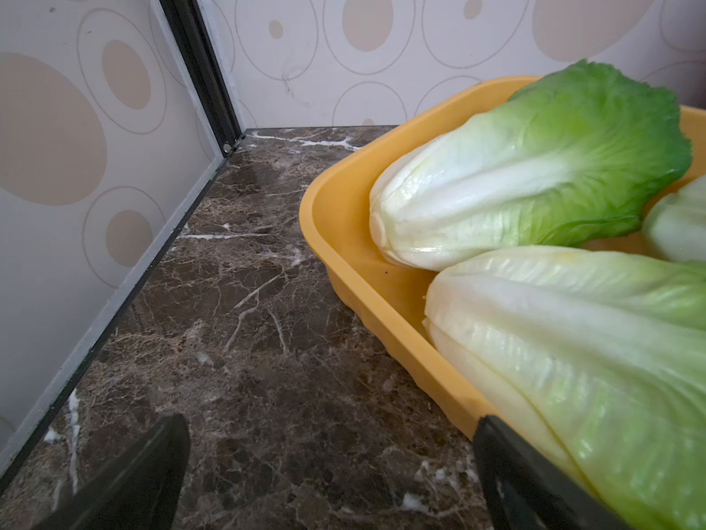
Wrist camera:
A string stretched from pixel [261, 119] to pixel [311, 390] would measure 15.3 inches.
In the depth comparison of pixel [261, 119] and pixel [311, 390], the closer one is pixel [311, 390].
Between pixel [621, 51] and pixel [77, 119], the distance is 21.5 inches.
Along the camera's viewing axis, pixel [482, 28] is 13.3 inches out.
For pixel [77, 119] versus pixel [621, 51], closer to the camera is pixel [77, 119].
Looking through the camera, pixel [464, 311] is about 5.5 inches away.
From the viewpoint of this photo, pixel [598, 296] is 4.9 inches away.
